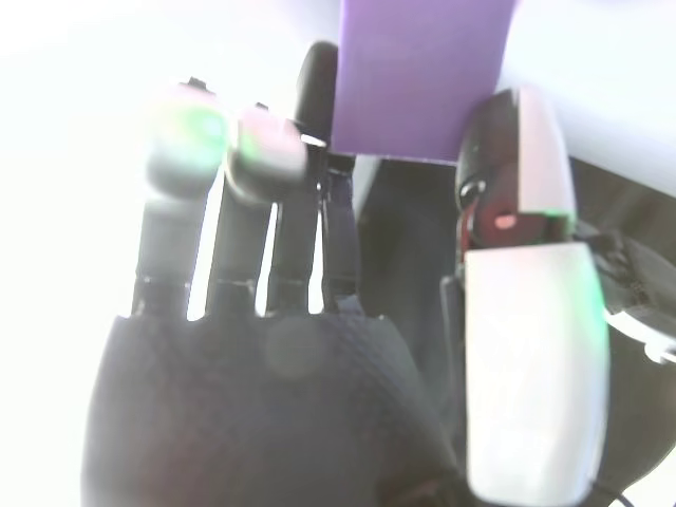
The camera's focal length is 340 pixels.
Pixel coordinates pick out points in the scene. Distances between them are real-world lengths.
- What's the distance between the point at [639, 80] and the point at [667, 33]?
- approx. 7.4 centimetres
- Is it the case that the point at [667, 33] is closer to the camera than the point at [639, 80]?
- yes
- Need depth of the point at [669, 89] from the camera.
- approx. 24.1 centimetres
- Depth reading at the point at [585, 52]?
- approx. 25.2 centimetres
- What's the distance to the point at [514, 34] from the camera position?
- approx. 27.7 centimetres
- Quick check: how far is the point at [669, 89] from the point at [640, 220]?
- approx. 46.1 centimetres
